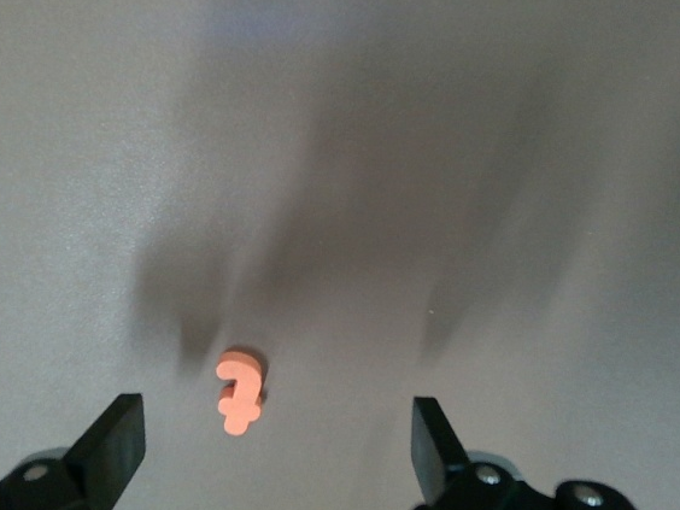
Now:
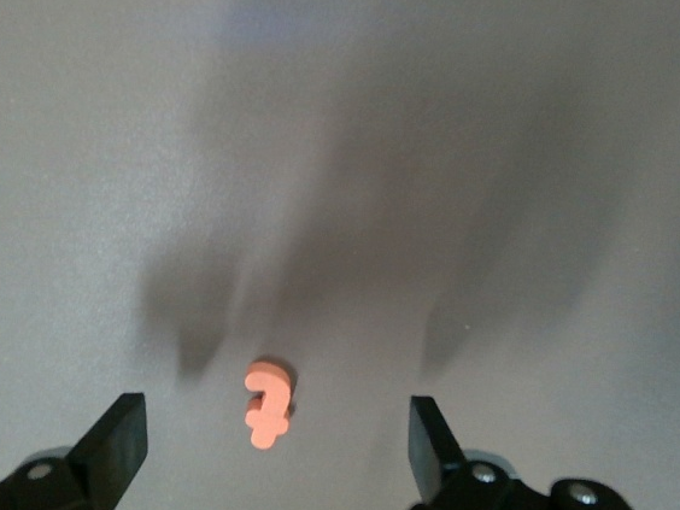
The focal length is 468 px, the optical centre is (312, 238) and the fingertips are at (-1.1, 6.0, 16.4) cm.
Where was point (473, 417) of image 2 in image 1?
[465, 404]
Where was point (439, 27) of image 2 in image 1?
[422, 22]
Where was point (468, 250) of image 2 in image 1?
[458, 237]
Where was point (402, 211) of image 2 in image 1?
[391, 200]
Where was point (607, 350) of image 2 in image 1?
[586, 331]
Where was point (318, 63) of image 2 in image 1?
[302, 57]
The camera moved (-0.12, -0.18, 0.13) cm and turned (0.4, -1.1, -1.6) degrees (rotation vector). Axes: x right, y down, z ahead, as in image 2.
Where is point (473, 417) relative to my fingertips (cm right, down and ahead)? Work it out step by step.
Same point in image 1: (465, 404)
Lens distortion: small
Without the rotation = (465, 404) rotated by (-0.4, 1.1, 1.6) degrees = (471, 413)
Disparity in y = 413 - 417 = -4 px, too small to triangulate
Depth by eye ≈ 18.1 cm
Right of the camera = (x - centre x) * depth / focal length = (473 - 312) * 18.1 / 468 = 6.2 cm
Down from the camera = (y - centre y) * depth / focal length = (417 - 238) * 18.1 / 468 = 6.9 cm
From the fingertips = (right, down, depth) - fingertips = (6.2, 6.9, 18.1) - (-1.1, 6.0, 16.4) = (7.3, 0.9, 1.7) cm
Between the fingers? no
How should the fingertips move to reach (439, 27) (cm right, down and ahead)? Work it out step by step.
Same point in image 1: (422, 22)
Lens distortion: small
Without the rotation = (422, 22) rotated by (-0.4, 1.1, 1.6) degrees = (437, 28)
Disparity in x = 437 - 439 = -2 px, too small to triangulate
Depth by eye ≈ 15.4 cm
Right of the camera = (x - centre x) * depth / focal length = (439 - 312) * 15.4 / 468 = 4.2 cm
Down from the camera = (y - centre y) * depth / focal length = (27 - 238) * 15.4 / 468 = -6.9 cm
From the fingertips = (right, down, depth) - fingertips = (4.2, -6.9, 15.4) - (-1.1, 6.0, 16.4) = (5.3, -12.9, -1.0) cm
Between the fingers? no
